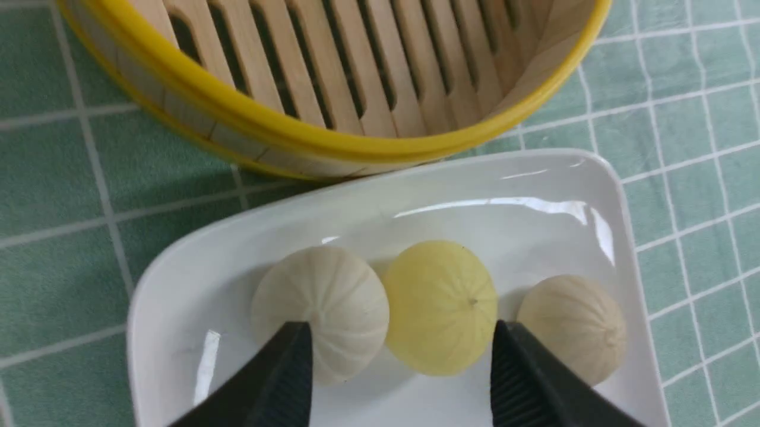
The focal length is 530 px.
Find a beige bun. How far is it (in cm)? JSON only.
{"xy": [573, 325], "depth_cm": 23.2}
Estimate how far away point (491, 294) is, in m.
0.22
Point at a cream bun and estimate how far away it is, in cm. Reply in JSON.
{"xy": [320, 308], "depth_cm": 18.1}
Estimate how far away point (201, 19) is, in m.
0.19
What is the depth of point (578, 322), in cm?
23.2
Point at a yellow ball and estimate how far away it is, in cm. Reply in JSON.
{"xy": [442, 305], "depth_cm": 20.2}
